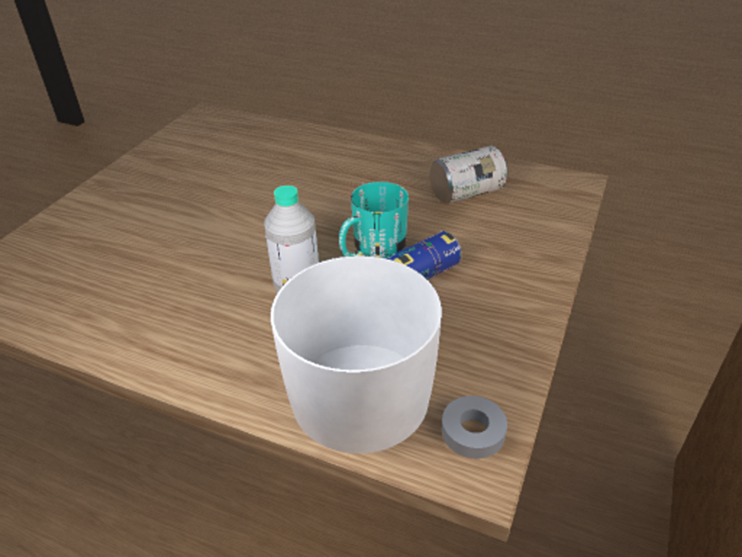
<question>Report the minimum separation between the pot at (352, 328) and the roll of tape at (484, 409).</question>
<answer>2.0 centimetres</answer>
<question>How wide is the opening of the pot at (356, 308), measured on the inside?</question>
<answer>17.1 centimetres</answer>
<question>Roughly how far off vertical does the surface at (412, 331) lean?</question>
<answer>4°</answer>
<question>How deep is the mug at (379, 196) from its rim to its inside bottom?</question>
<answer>9.8 centimetres</answer>
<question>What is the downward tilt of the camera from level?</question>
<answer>40°</answer>
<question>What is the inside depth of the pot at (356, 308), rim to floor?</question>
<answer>13.5 centimetres</answer>
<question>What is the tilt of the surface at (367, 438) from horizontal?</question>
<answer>85°</answer>
